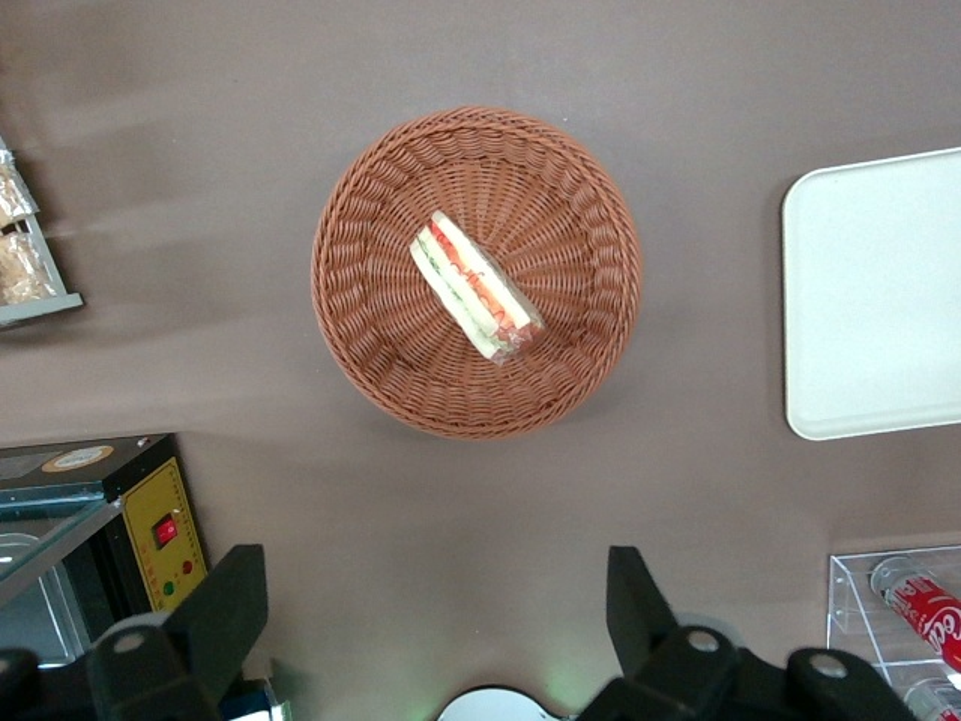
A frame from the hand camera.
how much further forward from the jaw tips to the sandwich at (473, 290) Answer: 32.5 cm.
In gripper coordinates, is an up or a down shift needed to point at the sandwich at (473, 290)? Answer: Up.
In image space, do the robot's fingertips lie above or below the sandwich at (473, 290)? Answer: Below.
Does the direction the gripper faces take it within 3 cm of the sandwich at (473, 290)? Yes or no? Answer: No.
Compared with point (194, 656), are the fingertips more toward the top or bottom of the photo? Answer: Top.
